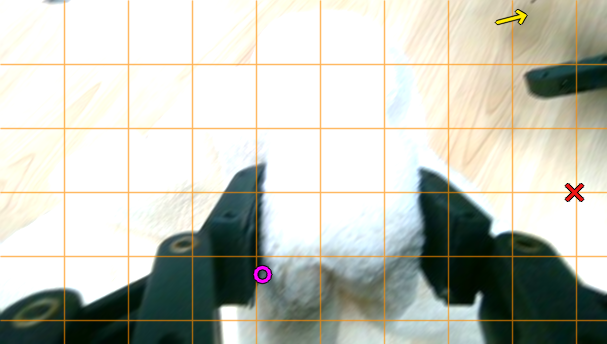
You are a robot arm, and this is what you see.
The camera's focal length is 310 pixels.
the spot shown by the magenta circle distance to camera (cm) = 9
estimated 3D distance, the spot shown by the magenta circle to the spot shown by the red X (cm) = 24
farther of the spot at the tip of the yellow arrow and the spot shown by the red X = spot at the tip of the yellow arrow
